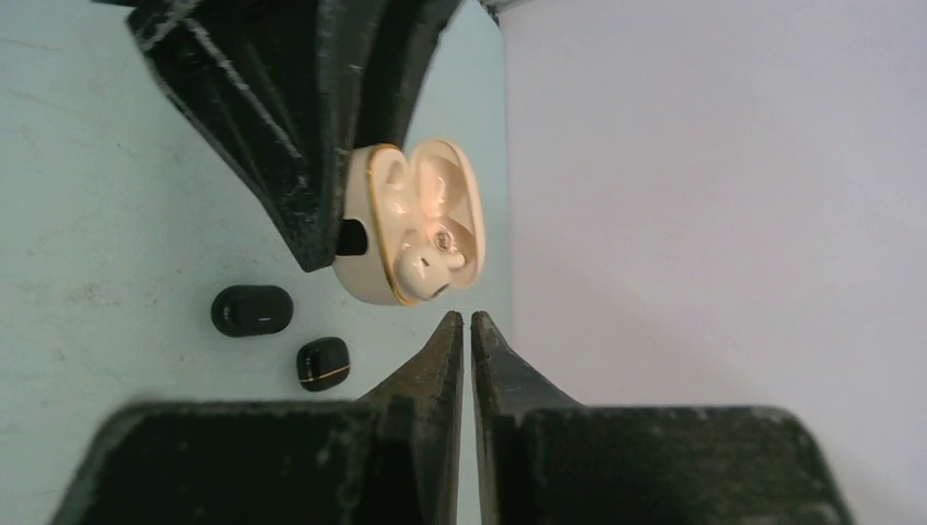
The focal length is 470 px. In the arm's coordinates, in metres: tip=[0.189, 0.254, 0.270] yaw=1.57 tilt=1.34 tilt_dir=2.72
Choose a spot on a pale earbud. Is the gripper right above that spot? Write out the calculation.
Pale earbud: at (423, 272)
Where the gripper would land: (84, 342)
Error right in the picture ~ -0.008 m (measured parallel to the ground, though from here the point appears right of the landing spot)
Error up in the picture ~ 0.015 m
Picture right, in the arm's axes = (cos(yaw), sin(yaw)) = (cos(1.57), sin(1.57)) = (0.001, 1.000)
Picture up, in the arm's axes = (-sin(yaw), cos(yaw)) = (-1.000, 0.001)
Move = error right * picture right + error up * picture up = -0.008 * (0.001, 1.000) + 0.015 * (-1.000, 0.001) = (-0.015, -0.008) m
New position = tip + move = (0.189, 0.254) + (-0.015, -0.008) = (0.174, 0.246) m
Length of the move = sqrt((-0.015)**2 + (-0.008)**2) = 0.017 m
Lined up (within 0.02 m)? 0.017 < 0.02, so yes
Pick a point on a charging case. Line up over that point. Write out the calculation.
Charging case: at (413, 207)
Where the gripper would land: (84, 342)
Error right in the picture ~ -0.009 m (measured parallel to the ground, though from here the point appears right of the landing spot)
Error up in the picture ~ 0.038 m
Picture right, in the arm's axes = (cos(yaw), sin(yaw)) = (cos(1.57), sin(1.57)) = (0.001, 1.000)
Picture up, in the arm's axes = (-sin(yaw), cos(yaw)) = (-1.000, 0.001)
Move = error right * picture right + error up * picture up = -0.009 * (0.001, 1.000) + 0.038 * (-1.000, 0.001) = (-0.038, -0.009) m
New position = tip + move = (0.189, 0.254) + (-0.038, -0.009) = (0.151, 0.245) m
Length of the move = sqrt((-0.038)**2 + (-0.009)**2) = 0.039 m
Lined up before the move (within 0.02 m)? 0.039 >= 0.02, so no
